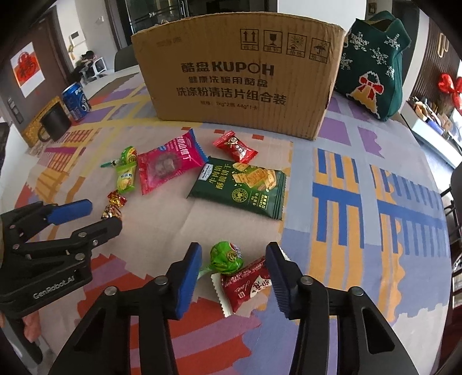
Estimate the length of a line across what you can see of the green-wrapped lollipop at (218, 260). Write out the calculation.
True size ≈ 2.2 cm
Edges: (217, 243), (220, 273)
Size in pixels = √((220 - 217)² + (273 - 243)²) = 30 px
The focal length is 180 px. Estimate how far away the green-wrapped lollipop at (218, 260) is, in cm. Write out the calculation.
Depth = focal length · true size / size in pixels = 180 · 2.2 / 30 = 13.2 cm
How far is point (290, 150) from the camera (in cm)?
19.7
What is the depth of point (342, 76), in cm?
22.9
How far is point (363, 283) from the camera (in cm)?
11.7
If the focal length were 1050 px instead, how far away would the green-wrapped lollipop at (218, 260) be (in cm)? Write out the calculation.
Depth = focal length · true size / size in pixels = 1050 · 2.2 / 30 = 77.0 cm
